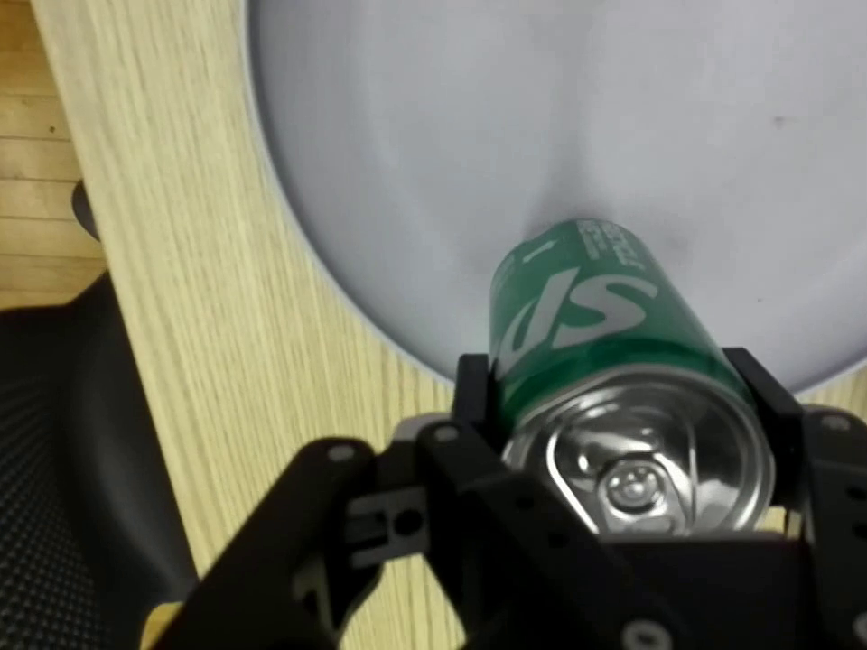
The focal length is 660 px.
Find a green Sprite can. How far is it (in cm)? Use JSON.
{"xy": [622, 394], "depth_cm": 13.3}
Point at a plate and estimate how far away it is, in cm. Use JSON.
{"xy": [803, 136], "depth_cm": 22.5}
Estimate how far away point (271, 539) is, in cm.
9.4
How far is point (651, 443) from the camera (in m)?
0.137
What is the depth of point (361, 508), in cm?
11.0
